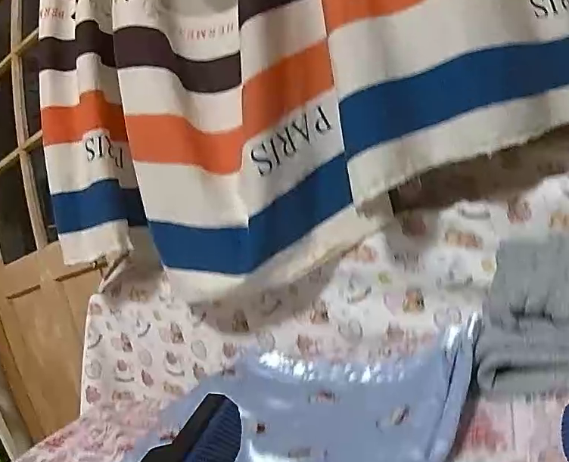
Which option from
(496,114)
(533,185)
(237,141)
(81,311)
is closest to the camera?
(496,114)

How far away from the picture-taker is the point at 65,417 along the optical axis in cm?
121.8

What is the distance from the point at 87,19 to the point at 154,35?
0.173 meters

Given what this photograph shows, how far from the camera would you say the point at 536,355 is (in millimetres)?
311

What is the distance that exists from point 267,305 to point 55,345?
845mm

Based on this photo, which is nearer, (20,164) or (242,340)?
(242,340)

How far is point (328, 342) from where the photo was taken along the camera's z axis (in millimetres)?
620

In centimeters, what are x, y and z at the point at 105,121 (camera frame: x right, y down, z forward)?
(-28.3, -16.9, 67.2)

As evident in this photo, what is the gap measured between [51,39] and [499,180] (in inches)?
29.77

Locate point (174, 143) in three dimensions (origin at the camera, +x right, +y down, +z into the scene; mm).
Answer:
(-146, -113, 587)

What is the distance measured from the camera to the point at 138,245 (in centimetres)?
69.6

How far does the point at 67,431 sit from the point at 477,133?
633mm

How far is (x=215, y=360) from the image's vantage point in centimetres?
70.5

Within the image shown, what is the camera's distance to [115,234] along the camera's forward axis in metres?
0.655

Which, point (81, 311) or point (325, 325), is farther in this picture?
point (81, 311)

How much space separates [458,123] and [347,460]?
1.156 ft

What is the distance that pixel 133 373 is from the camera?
2.592 ft

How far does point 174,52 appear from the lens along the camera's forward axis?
62.3cm

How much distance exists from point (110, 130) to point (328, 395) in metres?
0.516

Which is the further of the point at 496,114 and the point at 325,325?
the point at 325,325

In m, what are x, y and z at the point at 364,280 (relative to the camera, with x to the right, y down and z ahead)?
(0.102, 0.064, 0.586)

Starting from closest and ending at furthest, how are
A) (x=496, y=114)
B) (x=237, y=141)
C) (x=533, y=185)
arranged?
(x=496, y=114), (x=533, y=185), (x=237, y=141)

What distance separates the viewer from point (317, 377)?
1.500 feet
